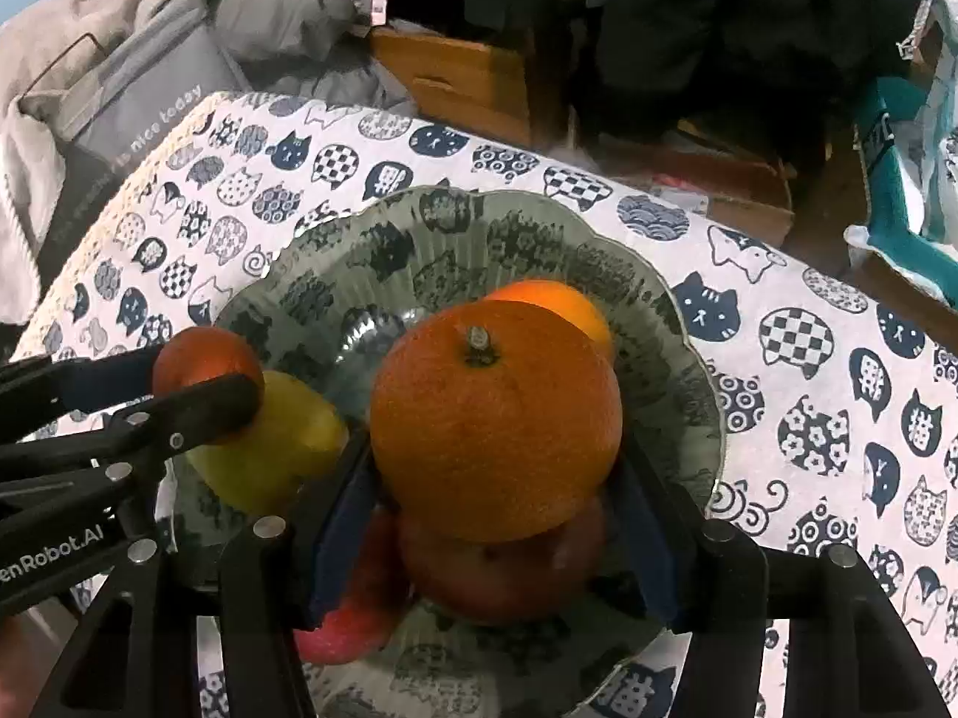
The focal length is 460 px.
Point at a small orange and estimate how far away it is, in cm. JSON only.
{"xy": [497, 409], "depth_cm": 8.9}
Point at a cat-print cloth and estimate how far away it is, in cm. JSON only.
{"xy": [863, 436], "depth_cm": 16.2}
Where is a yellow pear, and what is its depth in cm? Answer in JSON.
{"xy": [296, 436], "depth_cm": 17.4}
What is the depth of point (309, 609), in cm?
6.1
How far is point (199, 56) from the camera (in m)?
0.349
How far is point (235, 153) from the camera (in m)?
0.330
